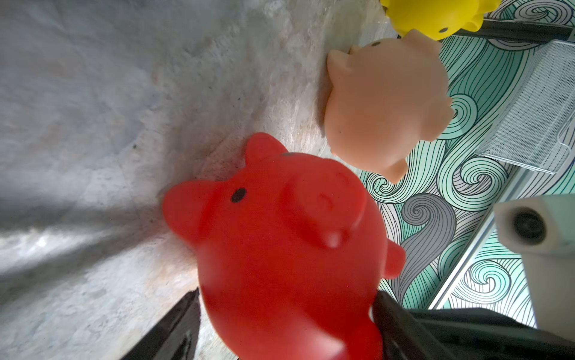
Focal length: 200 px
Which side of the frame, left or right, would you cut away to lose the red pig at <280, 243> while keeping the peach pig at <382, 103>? left
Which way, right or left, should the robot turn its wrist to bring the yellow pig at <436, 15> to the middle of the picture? right
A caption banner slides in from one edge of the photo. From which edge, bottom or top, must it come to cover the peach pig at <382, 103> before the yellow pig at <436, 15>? bottom
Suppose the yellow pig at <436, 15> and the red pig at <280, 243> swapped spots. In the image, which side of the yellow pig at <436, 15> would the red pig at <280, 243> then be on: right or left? right
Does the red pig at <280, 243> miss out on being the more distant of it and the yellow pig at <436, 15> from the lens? yes
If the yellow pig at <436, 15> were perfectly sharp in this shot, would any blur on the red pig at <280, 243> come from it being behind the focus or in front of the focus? in front of the focus
